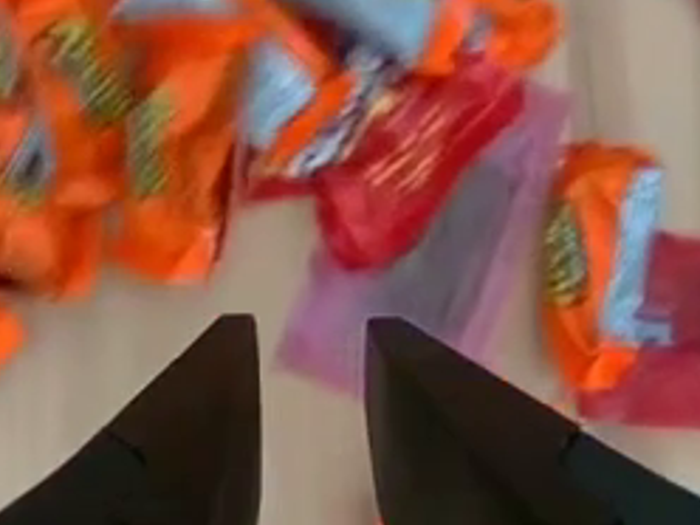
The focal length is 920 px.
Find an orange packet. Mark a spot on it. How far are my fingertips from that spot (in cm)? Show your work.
Where the fingertips would meet: pixel (329, 360), depth ≈ 11.0 cm
Orange packet: pixel (605, 221), depth ≈ 27.2 cm
Forward = object depth − fingertip depth = 27.2 − 11.0 = 16.2 cm
Right of the fingertips ≈ 9.7 cm
Down from the fingertips ≈ -1.3 cm
Total distance = √(forward² + right² + down²) = √(16.2² + 9.7² + (-1.3)²) = 18.9 cm
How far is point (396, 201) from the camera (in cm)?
26.8
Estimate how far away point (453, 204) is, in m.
0.277
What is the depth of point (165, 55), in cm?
24.9
